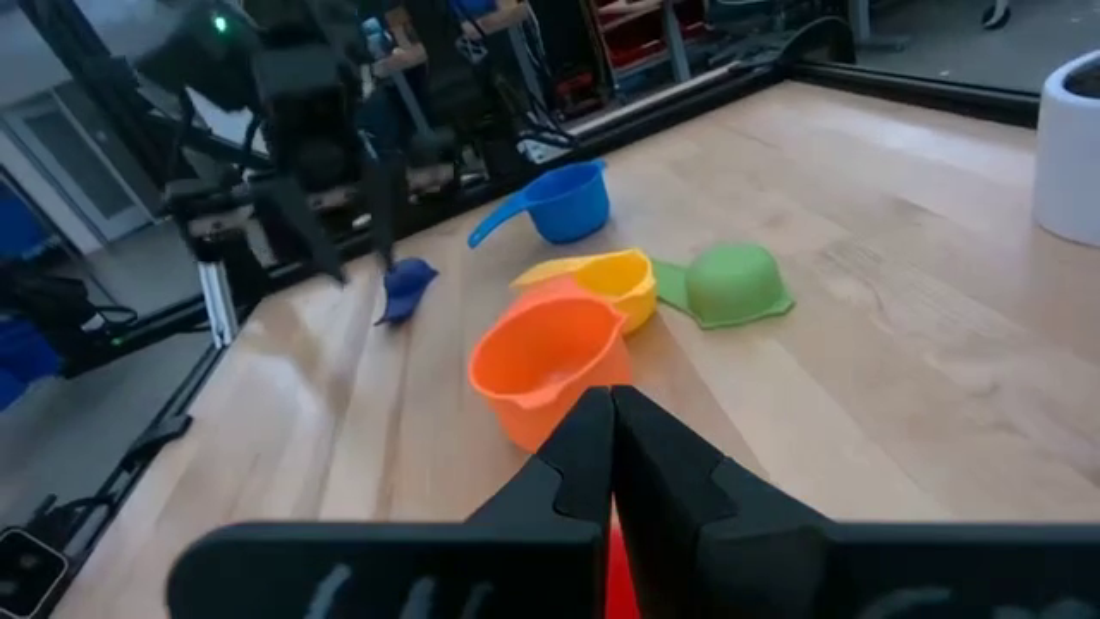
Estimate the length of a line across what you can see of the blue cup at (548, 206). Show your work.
True span ≈ 11.0 cm
Opposite edges: (488, 215), (607, 198)
Span in the image = √((607 - 488)² + (215 - 198)²) = 120 px
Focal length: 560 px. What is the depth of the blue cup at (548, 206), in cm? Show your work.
Distance from the camera = focal length · true span / span in the image = 560 · 11.0 / 120 = 51.3 cm
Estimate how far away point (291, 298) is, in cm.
66.1
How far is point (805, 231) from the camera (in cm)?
39.0
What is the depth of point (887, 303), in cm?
30.3
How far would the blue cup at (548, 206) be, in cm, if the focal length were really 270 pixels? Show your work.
Distance from the camera = focal length · true span / span in the image = 270 · 11.0 / 120 = 24.8 cm
